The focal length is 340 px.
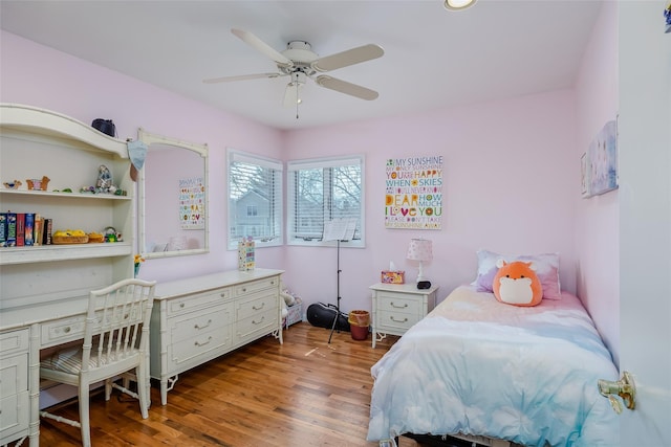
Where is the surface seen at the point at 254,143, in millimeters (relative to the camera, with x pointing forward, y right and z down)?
(4129, -981, -962)

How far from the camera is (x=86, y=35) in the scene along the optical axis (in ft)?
7.19

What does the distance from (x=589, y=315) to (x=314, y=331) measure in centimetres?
274

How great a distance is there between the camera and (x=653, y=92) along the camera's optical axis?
638mm

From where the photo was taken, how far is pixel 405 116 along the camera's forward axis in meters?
3.86

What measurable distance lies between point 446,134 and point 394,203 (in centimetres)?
92

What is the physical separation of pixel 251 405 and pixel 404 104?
3.04 m

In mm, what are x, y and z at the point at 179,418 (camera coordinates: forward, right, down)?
(2289, -1042, 1305)

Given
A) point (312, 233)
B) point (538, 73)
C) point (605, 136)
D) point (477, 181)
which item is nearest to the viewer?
point (605, 136)

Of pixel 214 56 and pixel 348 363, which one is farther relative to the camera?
pixel 348 363

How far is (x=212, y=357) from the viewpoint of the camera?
9.44 feet

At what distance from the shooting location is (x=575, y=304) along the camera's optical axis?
2.55 meters

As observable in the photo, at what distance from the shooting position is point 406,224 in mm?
3848

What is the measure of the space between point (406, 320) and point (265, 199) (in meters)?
2.25

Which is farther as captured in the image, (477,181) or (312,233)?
(312,233)

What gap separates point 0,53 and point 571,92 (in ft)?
14.2

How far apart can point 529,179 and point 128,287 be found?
3.49 metres

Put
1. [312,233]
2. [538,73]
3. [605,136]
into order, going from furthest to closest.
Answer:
[312,233], [538,73], [605,136]

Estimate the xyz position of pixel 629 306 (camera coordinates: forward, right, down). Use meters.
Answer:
(0.70, 0.60, 0.17)

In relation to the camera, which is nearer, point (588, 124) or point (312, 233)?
point (588, 124)

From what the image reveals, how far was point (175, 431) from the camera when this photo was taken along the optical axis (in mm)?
2137

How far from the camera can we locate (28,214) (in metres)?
2.11

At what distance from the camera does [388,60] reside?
99.7 inches
